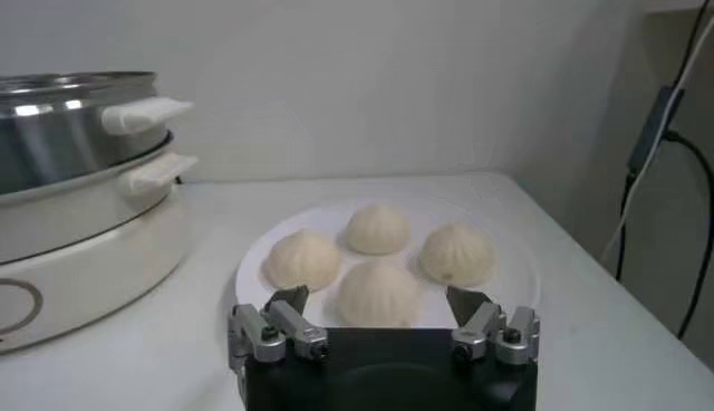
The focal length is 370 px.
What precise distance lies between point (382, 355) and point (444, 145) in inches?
22.15

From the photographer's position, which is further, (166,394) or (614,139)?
(614,139)

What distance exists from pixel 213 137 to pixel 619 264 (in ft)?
2.439

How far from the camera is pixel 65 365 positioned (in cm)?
32.8

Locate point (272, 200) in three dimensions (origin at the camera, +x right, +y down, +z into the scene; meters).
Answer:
(-0.160, -0.012, 0.664)

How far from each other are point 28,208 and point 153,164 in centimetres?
11.2

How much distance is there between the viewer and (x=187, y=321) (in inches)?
15.00

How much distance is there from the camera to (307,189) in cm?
69.8

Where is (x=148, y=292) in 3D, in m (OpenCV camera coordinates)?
(-0.247, 0.099, 0.423)

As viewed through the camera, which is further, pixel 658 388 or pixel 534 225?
pixel 534 225

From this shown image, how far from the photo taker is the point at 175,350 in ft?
1.137

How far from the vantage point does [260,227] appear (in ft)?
1.870

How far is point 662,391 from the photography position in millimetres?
307

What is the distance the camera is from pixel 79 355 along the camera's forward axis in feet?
1.110

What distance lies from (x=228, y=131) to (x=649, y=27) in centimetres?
72.5

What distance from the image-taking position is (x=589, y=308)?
15.80 inches

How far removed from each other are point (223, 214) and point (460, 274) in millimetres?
401

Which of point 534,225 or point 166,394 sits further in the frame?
point 534,225

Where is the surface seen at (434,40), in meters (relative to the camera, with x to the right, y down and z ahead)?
(0.119, -0.270, 0.591)

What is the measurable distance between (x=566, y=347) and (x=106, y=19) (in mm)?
783

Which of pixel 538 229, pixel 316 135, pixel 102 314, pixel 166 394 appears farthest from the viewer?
pixel 316 135

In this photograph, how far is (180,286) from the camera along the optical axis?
43.3 centimetres

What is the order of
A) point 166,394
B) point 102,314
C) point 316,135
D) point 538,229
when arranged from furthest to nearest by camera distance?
point 316,135 > point 538,229 > point 102,314 > point 166,394
